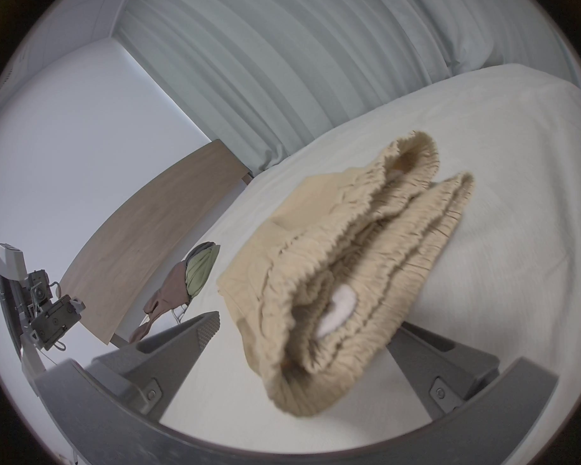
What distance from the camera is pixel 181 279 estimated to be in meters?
0.41

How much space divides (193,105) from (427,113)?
145.1 centimetres

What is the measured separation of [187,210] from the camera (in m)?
0.92

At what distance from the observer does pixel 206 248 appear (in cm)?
48.3

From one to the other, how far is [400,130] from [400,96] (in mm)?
662

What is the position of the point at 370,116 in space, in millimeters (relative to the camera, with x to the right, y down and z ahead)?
(344, -500, 572)

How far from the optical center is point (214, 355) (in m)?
0.17

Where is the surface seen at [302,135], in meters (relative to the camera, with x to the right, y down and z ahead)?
(0.079, -0.636, 0.981)

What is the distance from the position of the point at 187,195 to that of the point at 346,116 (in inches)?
42.14

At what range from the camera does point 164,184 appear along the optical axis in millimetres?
843

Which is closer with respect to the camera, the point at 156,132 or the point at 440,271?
the point at 440,271

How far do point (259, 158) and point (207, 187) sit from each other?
0.44 meters

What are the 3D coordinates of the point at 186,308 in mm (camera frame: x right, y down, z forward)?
(-257, 187, 346)

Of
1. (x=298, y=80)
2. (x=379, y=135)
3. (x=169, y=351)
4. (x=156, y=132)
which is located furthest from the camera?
(x=156, y=132)

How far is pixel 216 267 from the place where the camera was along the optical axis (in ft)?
1.31

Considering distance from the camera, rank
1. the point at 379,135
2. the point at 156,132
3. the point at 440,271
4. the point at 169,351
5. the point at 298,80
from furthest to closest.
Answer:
the point at 156,132, the point at 298,80, the point at 379,135, the point at 440,271, the point at 169,351

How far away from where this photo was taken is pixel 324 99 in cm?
76.5

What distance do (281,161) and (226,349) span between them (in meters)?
1.11

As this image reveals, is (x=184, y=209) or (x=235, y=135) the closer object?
(x=184, y=209)

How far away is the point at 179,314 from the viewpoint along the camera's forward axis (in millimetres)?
327

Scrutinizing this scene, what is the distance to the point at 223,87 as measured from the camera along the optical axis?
0.85 m

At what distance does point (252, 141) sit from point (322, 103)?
563 millimetres

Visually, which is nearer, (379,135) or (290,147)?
(379,135)
